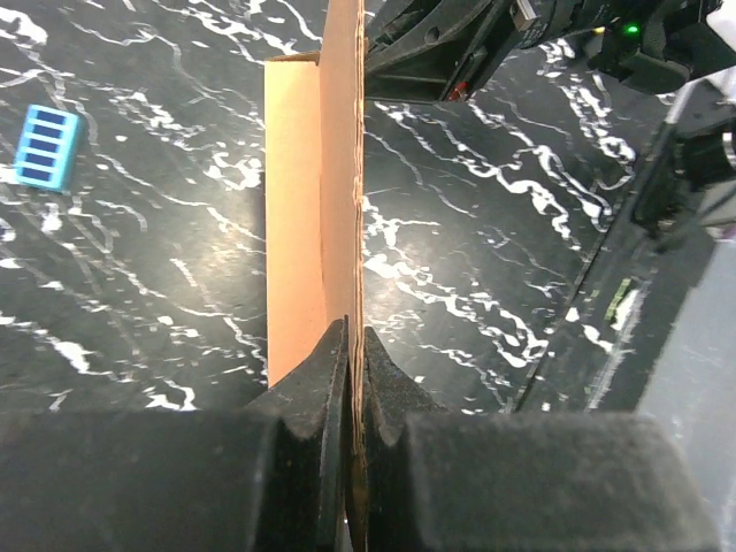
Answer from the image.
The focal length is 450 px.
Prompt: Is the cardboard at (313, 89) at a distance of less than 30 cm from the tips of the gripper fingers? Return a boolean.
Response: true

Prompt: From this vantage point, how far off is the small blue striped block at (47, 148) (centimetres)? Roughly is fine. Answer in a sentence.
Response: Its depth is about 32 cm.

Prompt: In the photo, does the small blue striped block at (47, 148) appear to the left of the hand? Return a boolean.
Response: true

